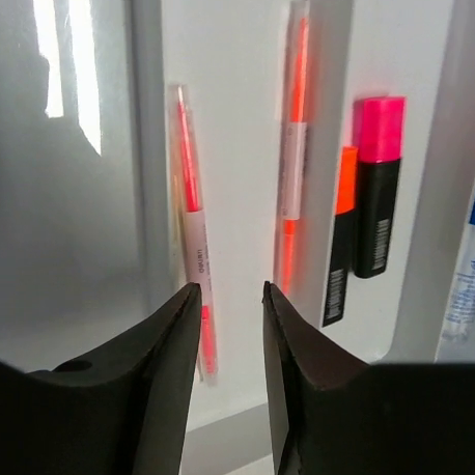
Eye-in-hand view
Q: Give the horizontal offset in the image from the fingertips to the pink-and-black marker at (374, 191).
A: Right by 7.6 cm
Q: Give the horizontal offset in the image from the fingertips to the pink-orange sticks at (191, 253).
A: Left by 2.0 cm
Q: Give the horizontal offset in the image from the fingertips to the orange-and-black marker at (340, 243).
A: Right by 5.7 cm
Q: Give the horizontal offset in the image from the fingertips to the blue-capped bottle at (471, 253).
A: Right by 16.4 cm
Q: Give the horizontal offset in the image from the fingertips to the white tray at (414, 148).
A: Right by 10.8 cm
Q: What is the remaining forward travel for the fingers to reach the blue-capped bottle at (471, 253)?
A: 9.8 cm
